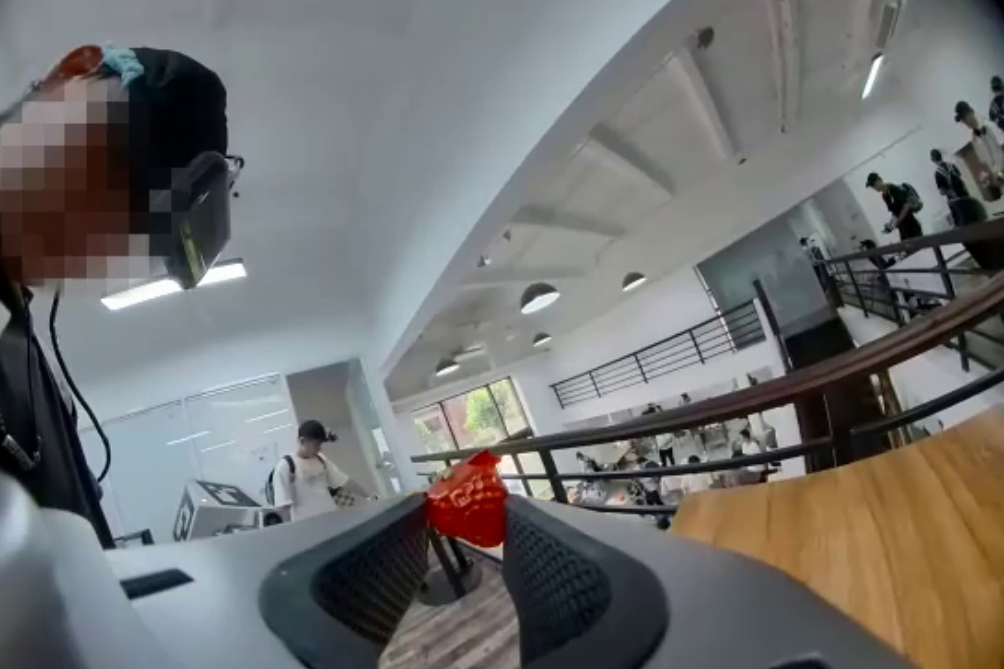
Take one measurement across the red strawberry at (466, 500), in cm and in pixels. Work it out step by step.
True size ~ 3.0 cm
Edge pixels: (466, 461), (466, 542)
Size in pixels = 542 - 461 = 81 px
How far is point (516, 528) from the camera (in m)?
0.078
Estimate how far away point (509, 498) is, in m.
0.089
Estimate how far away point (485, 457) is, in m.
0.106
